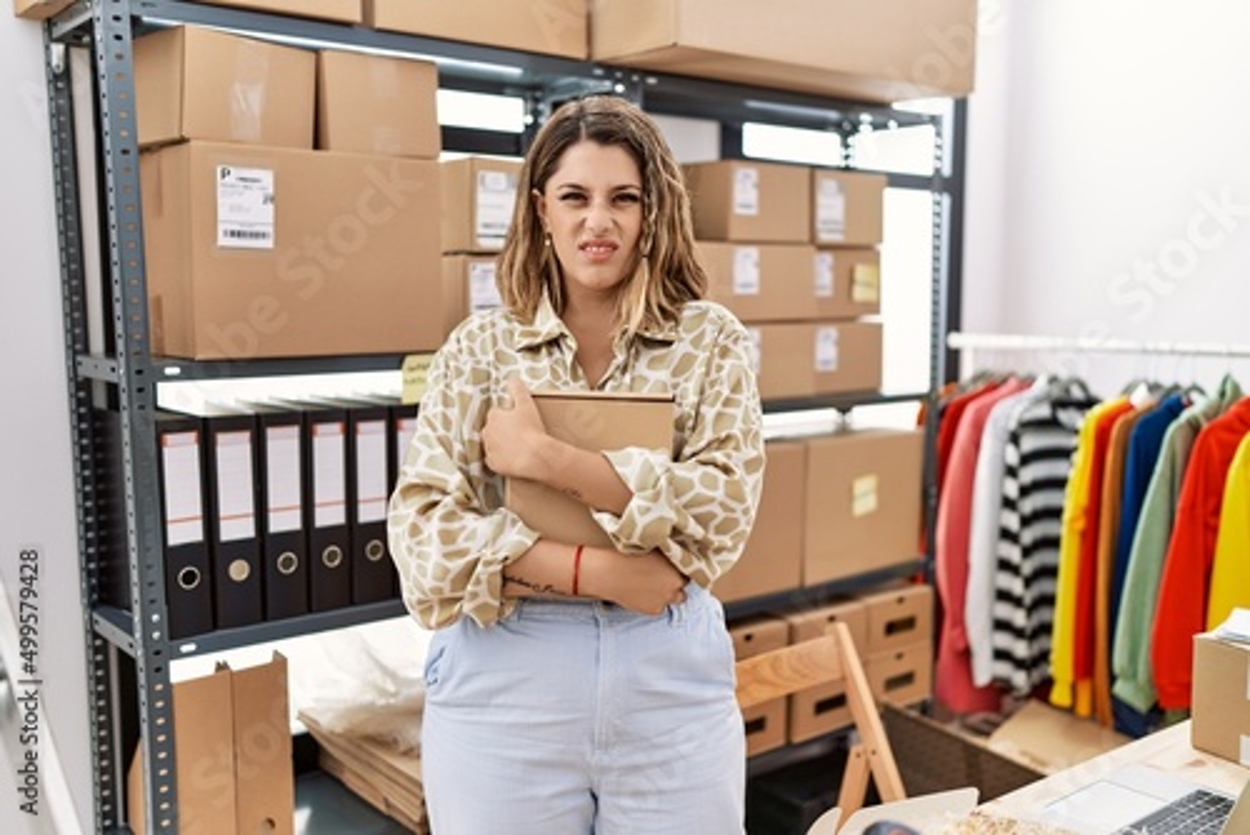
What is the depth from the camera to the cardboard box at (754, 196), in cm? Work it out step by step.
Edge pixels: (690, 201), (811, 201)
Actual size parallel to the image plane ≈ 26.9 cm
Size in pixels = 811 − 690 = 121 px
Focal length ≈ 1140 px
Depth = focal length × actual size ÷ size in pixels = 1140 × 26.9 ÷ 121 = 253.4 cm
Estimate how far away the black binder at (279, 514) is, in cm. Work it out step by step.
Edge pixels: (279, 408), (288, 618)
Actual size parallel to the image plane ≈ 35.7 cm
Size in pixels = √((288 − 279)² + (618 − 408)²) = 210 px
Depth = focal length × actual size ÷ size in pixels = 1140 × 35.7 ÷ 210 = 193.8 cm
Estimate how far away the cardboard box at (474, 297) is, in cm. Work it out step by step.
Edge pixels: (446, 254), (446, 334)
Actual size parallel to the image plane ≈ 14.9 cm
Size in pixels = 334 − 254 = 80 px
Depth = focal length × actual size ÷ size in pixels = 1140 × 14.9 ÷ 80 = 212.3 cm
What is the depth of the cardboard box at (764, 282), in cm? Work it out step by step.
Edge pixels: (706, 282), (814, 282)
Actual size parallel to the image plane ≈ 24.2 cm
Size in pixels = 814 − 706 = 108 px
Depth = focal length × actual size ÷ size in pixels = 1140 × 24.2 ÷ 108 = 255.4 cm
